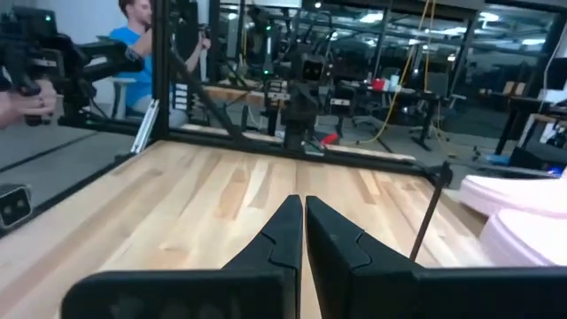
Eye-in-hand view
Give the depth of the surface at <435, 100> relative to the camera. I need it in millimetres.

Its depth is about 4406 mm.

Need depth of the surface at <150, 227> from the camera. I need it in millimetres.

Its depth is about 418 mm.

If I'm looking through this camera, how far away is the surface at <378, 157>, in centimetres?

Looks like 84.3 cm.

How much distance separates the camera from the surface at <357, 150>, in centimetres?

90.8 cm from the camera.

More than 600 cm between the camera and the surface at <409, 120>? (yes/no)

No.

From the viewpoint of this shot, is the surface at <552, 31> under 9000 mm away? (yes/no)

Yes.

